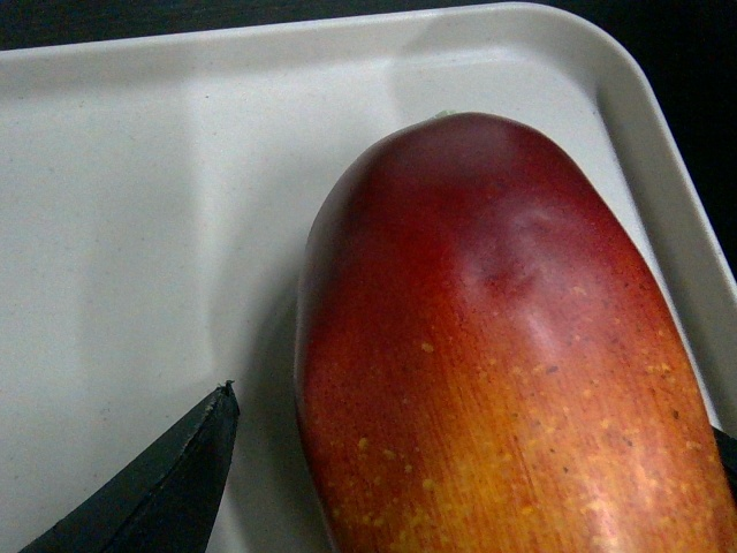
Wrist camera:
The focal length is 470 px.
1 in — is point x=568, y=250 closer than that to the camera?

no

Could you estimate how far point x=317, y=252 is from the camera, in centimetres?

It's roughly 8.0 cm from the lens.

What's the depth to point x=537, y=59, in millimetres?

Somewhere near 129 mm.

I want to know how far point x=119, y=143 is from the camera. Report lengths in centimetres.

Looks like 11.8 cm.

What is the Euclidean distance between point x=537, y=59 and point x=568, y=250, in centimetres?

Around 9.0 cm.

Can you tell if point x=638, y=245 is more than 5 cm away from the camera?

yes

